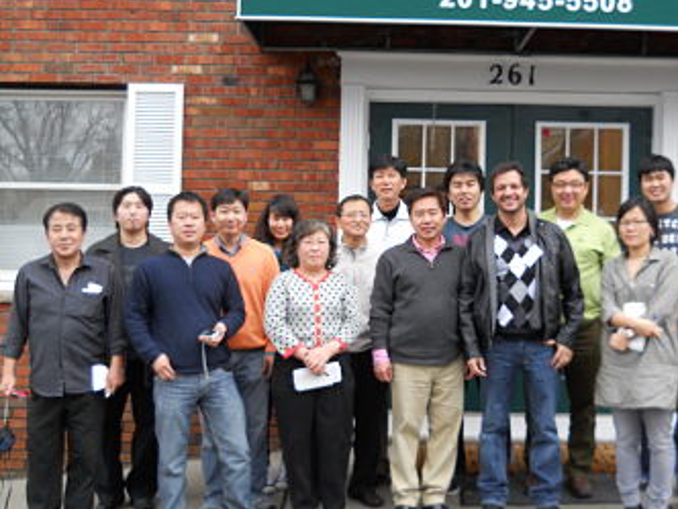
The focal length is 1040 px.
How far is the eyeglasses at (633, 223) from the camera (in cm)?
482.0
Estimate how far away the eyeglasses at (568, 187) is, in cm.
538.0
